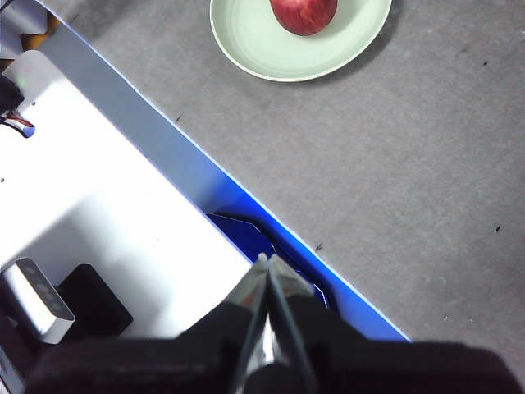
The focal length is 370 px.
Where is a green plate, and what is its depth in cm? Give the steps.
Position in the image: (287, 49)
Edges: (216, 41), (371, 41)
Size in the image = 371 - 216 = 155 px
True size ~ 17.4 cm
Depth = focal length * true size / size in the image = 370 * 17.4 / 155 = 41.5 cm
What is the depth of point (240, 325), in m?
0.085
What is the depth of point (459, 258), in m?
0.342
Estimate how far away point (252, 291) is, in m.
0.103
